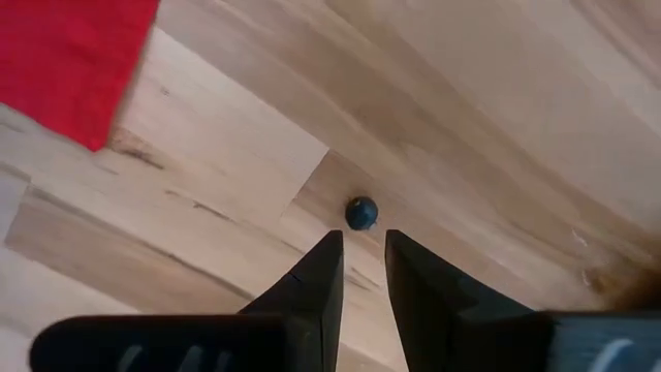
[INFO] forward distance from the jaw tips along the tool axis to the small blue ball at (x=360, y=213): 4 centimetres
